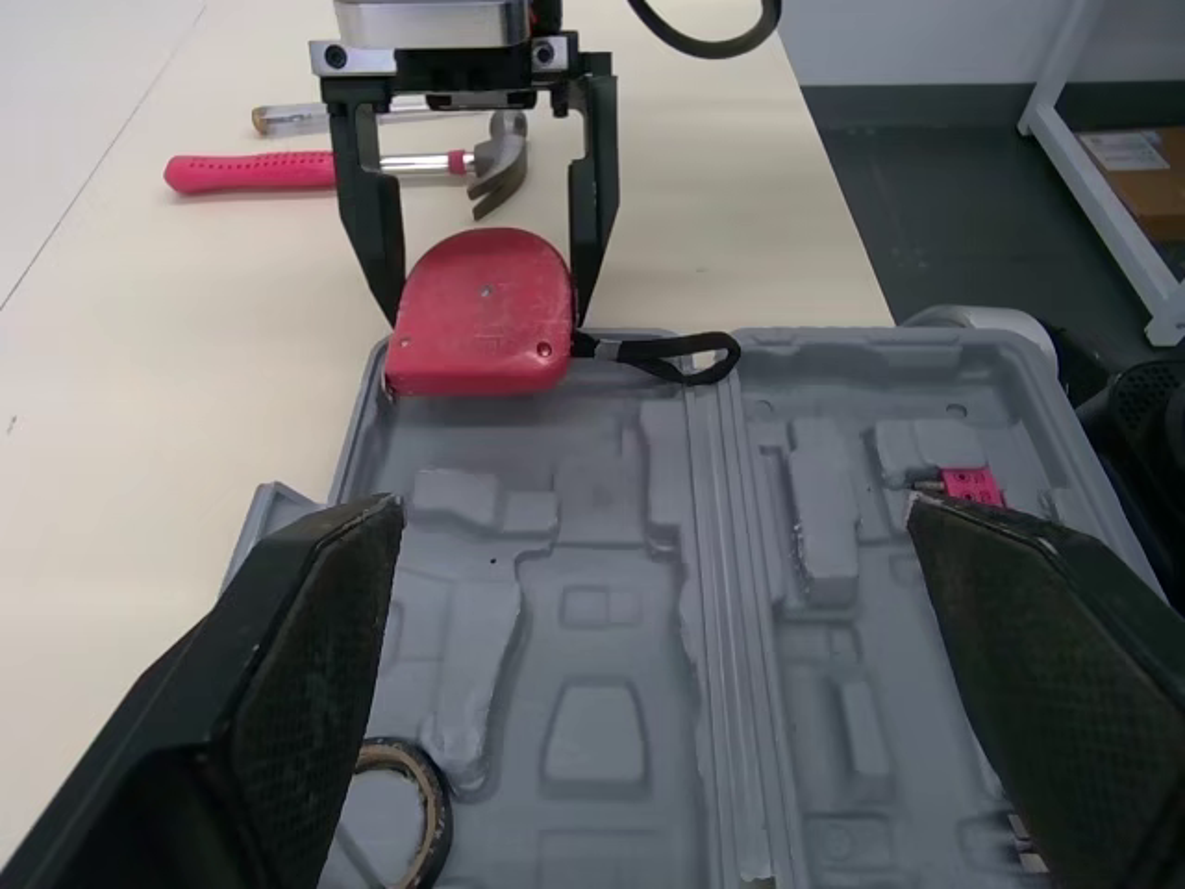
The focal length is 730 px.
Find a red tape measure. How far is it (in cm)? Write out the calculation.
Pixel: (478, 319)
Edge pixels: (399, 312), (573, 312)
Span in the image = 573 - 399 = 174 px
True span ≈ 5.6 cm
Distance from the camera = focal length * true span / span in the image = 730 * 5.6 / 174 = 23.5 cm
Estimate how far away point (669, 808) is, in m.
0.186
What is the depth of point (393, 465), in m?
0.253
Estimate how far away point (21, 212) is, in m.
0.362
